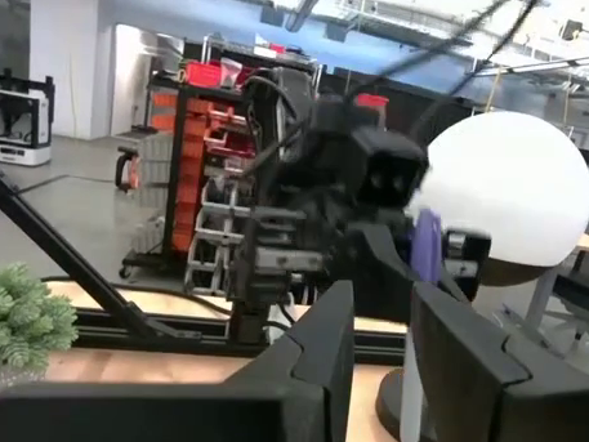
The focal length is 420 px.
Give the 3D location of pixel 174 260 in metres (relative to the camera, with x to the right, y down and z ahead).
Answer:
(-0.730, 0.248, 2.662)

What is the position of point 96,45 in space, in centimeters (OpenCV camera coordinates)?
(-231.5, -206.4, 518.0)

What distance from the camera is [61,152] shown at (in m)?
5.36

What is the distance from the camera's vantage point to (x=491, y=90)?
4.91 m

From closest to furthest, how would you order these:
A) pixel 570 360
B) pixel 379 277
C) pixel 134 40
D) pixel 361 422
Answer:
pixel 379 277 < pixel 361 422 < pixel 570 360 < pixel 134 40

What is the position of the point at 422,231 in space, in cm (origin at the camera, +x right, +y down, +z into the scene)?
(7.8, 0.6, 24.6)

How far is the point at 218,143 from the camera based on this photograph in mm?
2320

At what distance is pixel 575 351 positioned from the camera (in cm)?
260.2

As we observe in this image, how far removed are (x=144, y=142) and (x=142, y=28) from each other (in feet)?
10.24

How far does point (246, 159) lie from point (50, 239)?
1737 millimetres

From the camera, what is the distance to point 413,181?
28.8cm

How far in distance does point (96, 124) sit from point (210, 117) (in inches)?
144.73

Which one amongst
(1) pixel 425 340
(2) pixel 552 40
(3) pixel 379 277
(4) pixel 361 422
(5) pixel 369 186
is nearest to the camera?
(1) pixel 425 340

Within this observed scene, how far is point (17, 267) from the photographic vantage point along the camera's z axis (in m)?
0.47

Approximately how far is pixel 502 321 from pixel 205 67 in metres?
2.61

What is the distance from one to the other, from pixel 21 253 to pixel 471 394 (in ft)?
10.44

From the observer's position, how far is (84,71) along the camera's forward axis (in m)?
5.22

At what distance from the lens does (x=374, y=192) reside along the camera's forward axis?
0.29 m

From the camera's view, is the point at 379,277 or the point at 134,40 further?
the point at 134,40

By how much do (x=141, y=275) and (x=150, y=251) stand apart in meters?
0.16

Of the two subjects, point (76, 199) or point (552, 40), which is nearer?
point (76, 199)

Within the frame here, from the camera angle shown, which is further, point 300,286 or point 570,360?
point 570,360

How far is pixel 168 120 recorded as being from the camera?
256.0 centimetres
